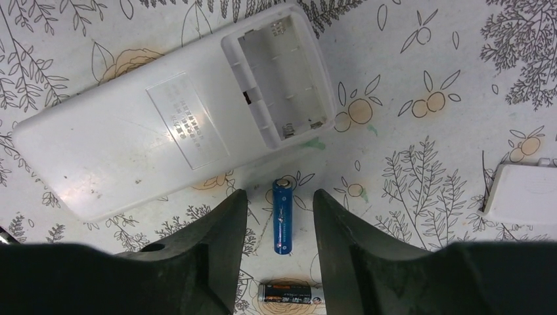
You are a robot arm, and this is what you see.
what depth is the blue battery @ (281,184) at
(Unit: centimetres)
14.6 cm
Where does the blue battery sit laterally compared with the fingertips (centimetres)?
right: 0.1 cm
